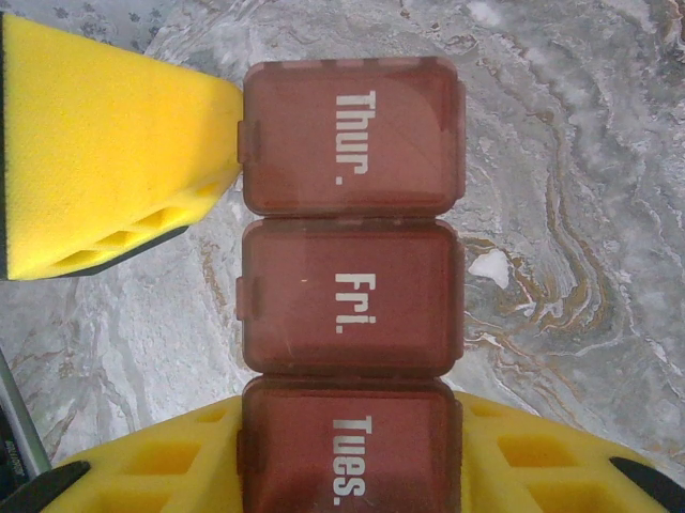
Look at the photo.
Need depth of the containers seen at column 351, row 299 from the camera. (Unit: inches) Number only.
2.9
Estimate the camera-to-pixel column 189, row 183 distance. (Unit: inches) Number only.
3.2
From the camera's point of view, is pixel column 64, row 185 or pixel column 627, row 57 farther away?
pixel column 627, row 57
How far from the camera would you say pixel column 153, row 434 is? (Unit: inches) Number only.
2.9
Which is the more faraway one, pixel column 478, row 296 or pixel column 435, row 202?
pixel column 478, row 296
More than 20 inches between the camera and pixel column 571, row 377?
no
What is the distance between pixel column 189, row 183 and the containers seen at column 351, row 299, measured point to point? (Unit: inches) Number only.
1.5
